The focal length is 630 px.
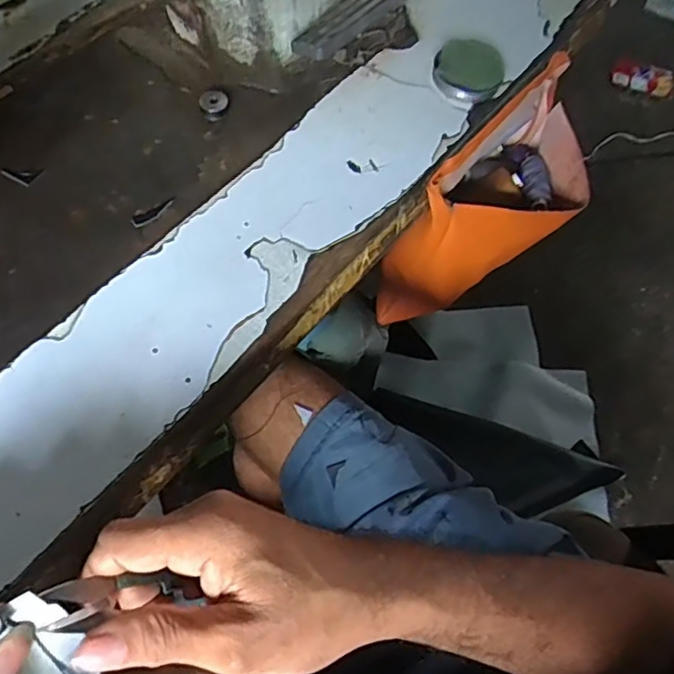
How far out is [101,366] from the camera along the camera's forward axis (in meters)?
0.37

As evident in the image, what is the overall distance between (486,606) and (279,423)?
27.9cm

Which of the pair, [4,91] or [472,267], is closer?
[4,91]

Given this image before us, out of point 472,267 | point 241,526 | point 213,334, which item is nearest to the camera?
point 241,526

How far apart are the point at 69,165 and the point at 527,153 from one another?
408 mm

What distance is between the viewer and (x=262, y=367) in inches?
15.64

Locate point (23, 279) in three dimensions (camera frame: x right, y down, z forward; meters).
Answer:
(-0.196, -0.036, 0.392)

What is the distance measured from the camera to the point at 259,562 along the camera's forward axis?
26.7 centimetres

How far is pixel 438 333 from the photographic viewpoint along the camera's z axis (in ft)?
3.81

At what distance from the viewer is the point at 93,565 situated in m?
0.26

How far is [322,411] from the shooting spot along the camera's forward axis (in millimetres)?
558

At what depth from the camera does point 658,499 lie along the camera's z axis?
1128 millimetres

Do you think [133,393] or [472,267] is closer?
[133,393]

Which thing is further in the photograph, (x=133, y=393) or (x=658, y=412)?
(x=658, y=412)

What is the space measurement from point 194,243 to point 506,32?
33.1 centimetres

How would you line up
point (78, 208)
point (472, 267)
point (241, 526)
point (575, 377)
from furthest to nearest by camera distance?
point (575, 377) > point (472, 267) > point (78, 208) > point (241, 526)

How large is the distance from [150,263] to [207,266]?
0.04m

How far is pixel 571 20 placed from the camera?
1.802ft

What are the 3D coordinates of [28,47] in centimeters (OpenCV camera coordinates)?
(-23.6, -22.2, 48.0)

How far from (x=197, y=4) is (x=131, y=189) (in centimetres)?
13.4

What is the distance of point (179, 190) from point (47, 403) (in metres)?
0.17

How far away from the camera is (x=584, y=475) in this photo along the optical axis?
1.09 m

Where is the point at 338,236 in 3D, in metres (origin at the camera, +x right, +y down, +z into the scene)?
(0.001, -0.067, 0.418)
